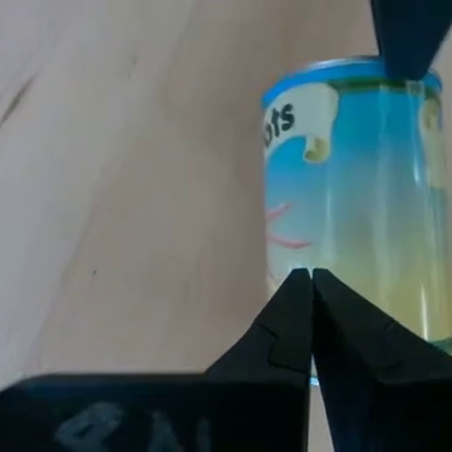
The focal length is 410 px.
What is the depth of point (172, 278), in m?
0.175
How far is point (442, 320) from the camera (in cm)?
12.2
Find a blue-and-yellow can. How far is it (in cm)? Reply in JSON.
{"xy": [353, 139], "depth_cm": 11.9}
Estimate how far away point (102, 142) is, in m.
0.177
